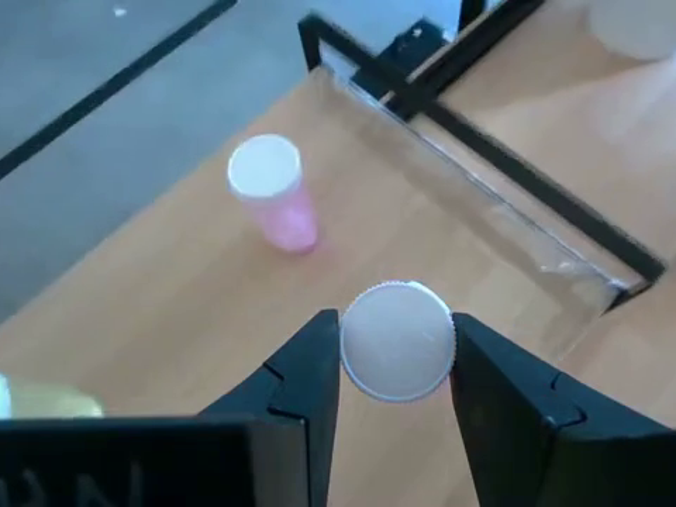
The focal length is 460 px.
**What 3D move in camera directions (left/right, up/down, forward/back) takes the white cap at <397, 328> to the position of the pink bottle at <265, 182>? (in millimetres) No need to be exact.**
42 mm to the left, 43 mm up and 62 mm forward

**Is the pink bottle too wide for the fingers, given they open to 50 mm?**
no

